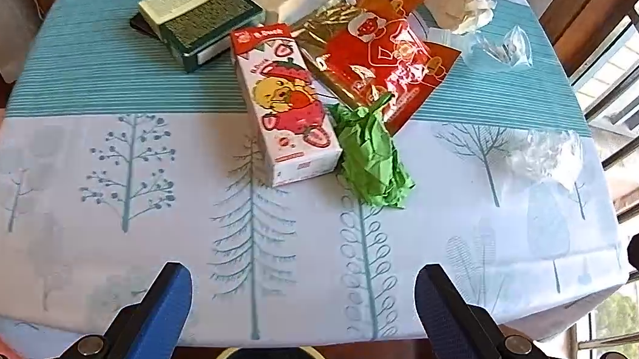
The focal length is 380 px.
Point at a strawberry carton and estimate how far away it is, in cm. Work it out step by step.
Location: (298, 139)
Edges: (247, 110), (315, 92)
Span in pixels = sqrt((315 - 247)^2 + (110 - 92)^2) = 70 px
True span: about 5.0 cm
Depth = focal length * true span / span in pixels = 380 * 5.0 / 70 = 27.1 cm
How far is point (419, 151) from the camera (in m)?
0.302
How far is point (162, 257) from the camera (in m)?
0.250
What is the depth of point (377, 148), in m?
0.252
